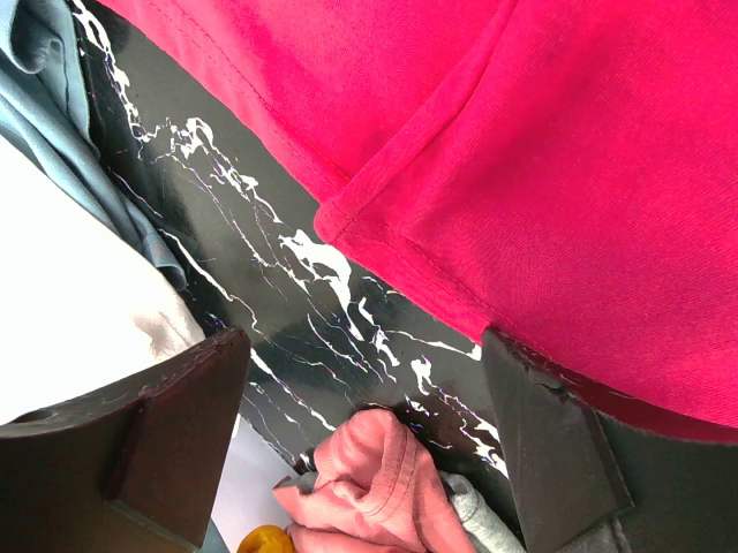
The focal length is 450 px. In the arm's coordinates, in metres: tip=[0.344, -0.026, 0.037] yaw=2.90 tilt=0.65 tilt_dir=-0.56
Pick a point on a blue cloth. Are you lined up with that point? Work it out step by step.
Blue cloth: pixel (44, 110)
Where the gripper would land, going straight down: (411, 294)
Offset right in the picture ≈ -0.220 m
Offset up in the picture ≈ 0.029 m
Picture right, in the arm's axes = (cos(yaw), sin(yaw)) = (cos(2.90), sin(2.90)) = (-0.971, 0.239)
Picture up, in the arm's axes = (-sin(yaw), cos(yaw)) = (-0.239, -0.971)
Move = offset right × picture right + offset up × picture up = -0.220 × (-0.971, 0.239) + 0.029 × (-0.239, -0.971) = (0.207, -0.081) m
Target = tip + move = (0.344, -0.026) + (0.207, -0.081) = (0.551, -0.107) m
Length of the move = √(0.207² + (-0.081)²) = 0.222 m
Lined up (within 0.02 m)? 0.222 ≥ 0.02, so no
